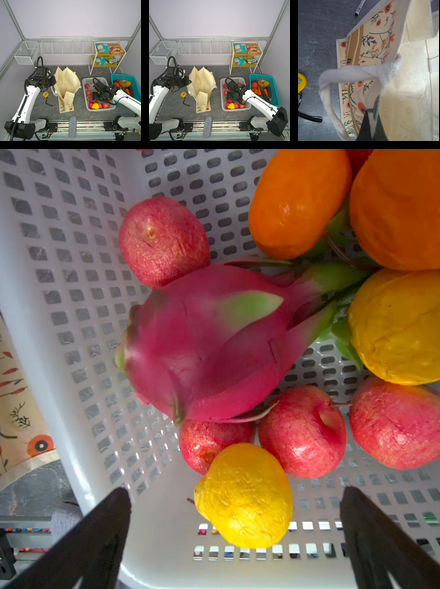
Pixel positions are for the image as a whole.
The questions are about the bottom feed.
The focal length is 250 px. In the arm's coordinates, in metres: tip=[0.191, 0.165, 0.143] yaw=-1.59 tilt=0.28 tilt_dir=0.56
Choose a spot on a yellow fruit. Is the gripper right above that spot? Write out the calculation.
Yellow fruit: pixel (245, 496)
Where the gripper would land: (249, 414)
Offset right in the picture ≈ 0.002 m
Offset up in the picture ≈ -0.027 m
Picture right, in the arm's axes = (cos(yaw), sin(yaw)) = (cos(-1.59), sin(-1.59)) = (-0.019, -1.000)
Picture up, in the arm's axes = (-sin(yaw), cos(yaw)) = (1.000, -0.019)
Move = offset right * picture right + offset up * picture up = 0.002 * (-0.019, -1.000) + (-0.027) * (1.000, -0.019) = (-0.027, -0.001) m
Goal = tip + move = (0.191, 0.165) + (-0.027, -0.001) = (0.164, 0.164) m
Length of the move = sqrt((-0.027)^2 + (-0.001)^2) = 0.027 m
Lined up (within 0.02 m)? 0.027 >= 0.02, so no
